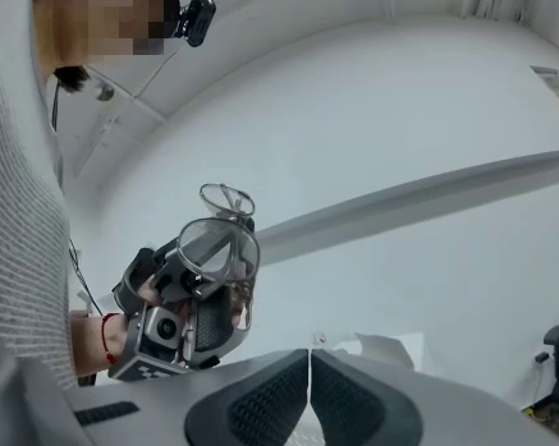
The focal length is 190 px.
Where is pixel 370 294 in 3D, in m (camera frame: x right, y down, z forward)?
(0.431, 0.334, 0.812)

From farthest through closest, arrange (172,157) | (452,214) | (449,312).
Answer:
(172,157)
(452,214)
(449,312)

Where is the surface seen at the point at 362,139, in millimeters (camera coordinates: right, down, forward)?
(420, -448, 943)

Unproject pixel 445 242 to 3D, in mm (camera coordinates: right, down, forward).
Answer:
(795, 64, 733)

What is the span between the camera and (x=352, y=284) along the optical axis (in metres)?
0.86

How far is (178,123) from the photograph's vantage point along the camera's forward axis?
6.113 ft

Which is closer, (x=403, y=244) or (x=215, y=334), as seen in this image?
(x=215, y=334)

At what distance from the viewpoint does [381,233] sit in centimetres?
87.6

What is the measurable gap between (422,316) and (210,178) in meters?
1.52

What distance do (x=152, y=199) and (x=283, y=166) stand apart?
1324 millimetres

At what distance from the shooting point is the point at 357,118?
1.00 metres

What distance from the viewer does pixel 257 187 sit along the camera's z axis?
44.87 inches

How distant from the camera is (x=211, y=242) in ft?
0.54

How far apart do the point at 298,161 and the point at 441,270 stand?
925mm

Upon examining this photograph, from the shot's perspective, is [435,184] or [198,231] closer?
[198,231]

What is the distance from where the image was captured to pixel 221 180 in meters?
1.30

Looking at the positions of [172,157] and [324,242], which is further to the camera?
[172,157]

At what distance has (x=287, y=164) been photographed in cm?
109.5

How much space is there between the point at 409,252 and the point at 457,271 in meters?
0.26

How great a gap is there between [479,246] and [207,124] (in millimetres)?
2049

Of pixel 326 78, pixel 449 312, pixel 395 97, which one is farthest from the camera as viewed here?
pixel 326 78

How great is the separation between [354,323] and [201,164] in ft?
4.89

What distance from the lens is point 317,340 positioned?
33.55 inches
